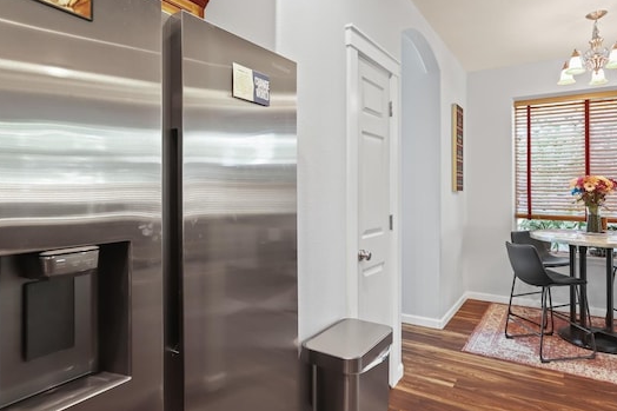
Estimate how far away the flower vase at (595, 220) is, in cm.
338.7
